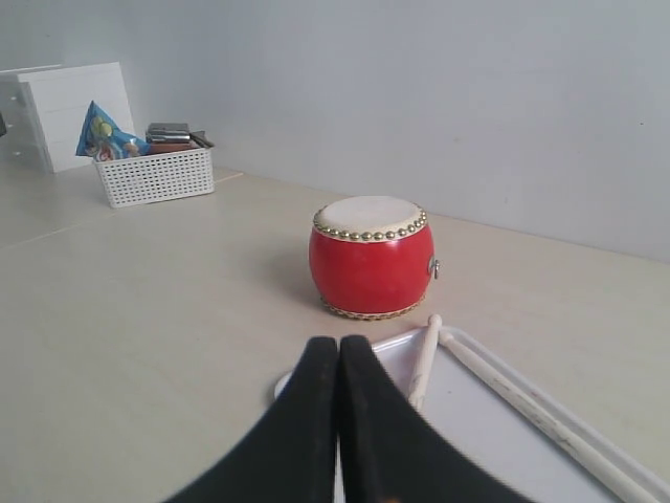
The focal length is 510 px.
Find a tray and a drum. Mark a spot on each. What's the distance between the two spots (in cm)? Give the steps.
Tray: at (468, 414), depth ≈ 41.2 cm
Drum: at (373, 264), depth ≈ 51.7 cm
Offset across the image ≈ 13.0 cm
Depth offset = 51.7 − 41.2 = 10.5 cm
Distance = √(offset across the image² + depth offset²) = √(13.0² + 10.5²) = 16.7 cm
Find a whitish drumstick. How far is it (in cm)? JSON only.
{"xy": [568, 440], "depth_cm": 37.7}
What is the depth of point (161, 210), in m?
0.96
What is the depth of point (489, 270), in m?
0.64
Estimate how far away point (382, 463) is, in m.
0.07
